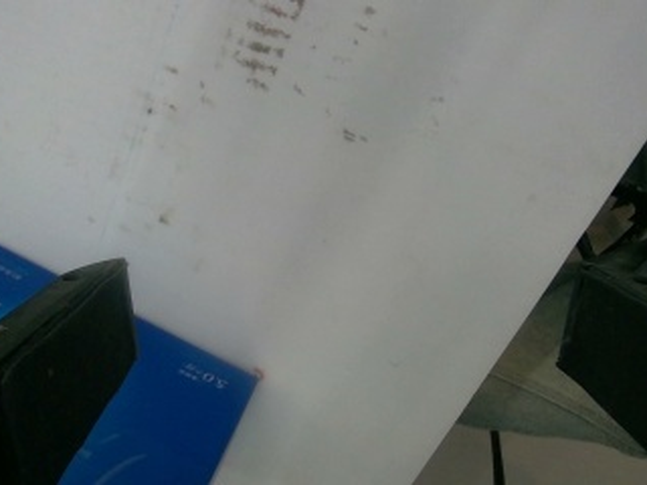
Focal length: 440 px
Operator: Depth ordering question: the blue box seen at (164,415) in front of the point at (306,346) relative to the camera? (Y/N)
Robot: Y
